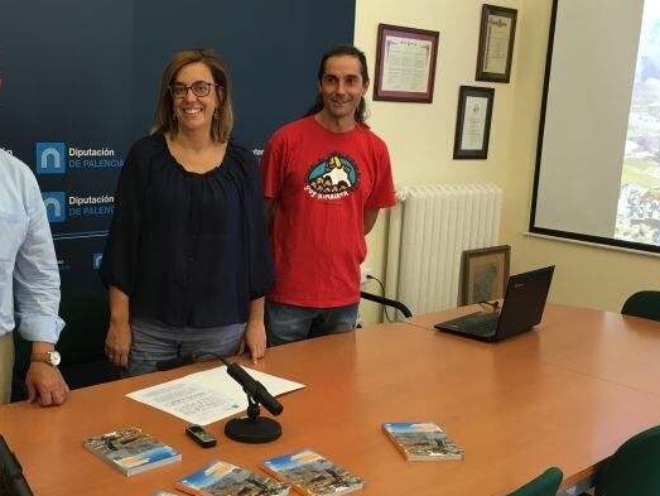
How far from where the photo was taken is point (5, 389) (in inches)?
78.6

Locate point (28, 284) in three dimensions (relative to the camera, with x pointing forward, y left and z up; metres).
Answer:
(1.97, 0.77, -0.09)

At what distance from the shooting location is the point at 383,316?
467 centimetres

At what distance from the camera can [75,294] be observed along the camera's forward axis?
2846mm

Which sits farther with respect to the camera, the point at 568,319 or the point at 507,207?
the point at 507,207

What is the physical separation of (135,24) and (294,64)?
90 cm

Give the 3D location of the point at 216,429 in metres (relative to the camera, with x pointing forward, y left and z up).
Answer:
(1.85, 0.27, -0.43)

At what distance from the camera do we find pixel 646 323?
323cm

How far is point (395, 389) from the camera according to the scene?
2.24 metres

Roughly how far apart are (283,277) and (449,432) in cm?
99

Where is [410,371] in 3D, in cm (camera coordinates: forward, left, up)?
(240, -24, -38)

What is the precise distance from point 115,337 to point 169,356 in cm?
17

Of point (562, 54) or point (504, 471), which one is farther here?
point (562, 54)

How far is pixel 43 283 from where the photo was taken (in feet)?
6.51

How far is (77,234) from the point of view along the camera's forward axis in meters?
3.04

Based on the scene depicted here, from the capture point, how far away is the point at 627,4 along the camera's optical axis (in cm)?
469

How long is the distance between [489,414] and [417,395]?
21cm

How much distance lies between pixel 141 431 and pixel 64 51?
169cm

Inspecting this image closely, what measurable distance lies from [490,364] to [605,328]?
79cm

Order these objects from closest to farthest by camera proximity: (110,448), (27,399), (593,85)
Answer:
(110,448)
(27,399)
(593,85)

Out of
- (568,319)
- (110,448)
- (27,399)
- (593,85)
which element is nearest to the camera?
(110,448)

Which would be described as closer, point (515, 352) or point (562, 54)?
point (515, 352)

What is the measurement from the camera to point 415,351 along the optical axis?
8.60 ft
